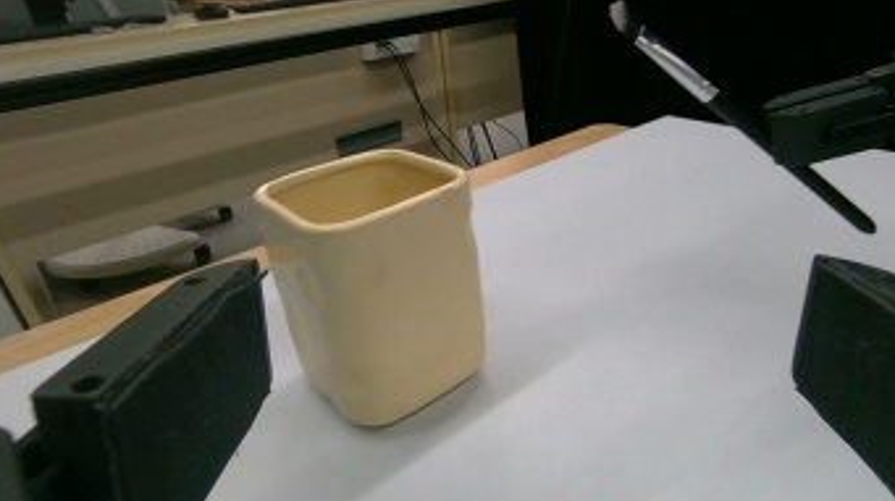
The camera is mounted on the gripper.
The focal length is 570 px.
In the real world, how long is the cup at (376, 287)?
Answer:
5.2 in
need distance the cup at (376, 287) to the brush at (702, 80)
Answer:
6.1 in
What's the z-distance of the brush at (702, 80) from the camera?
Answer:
8.8 in
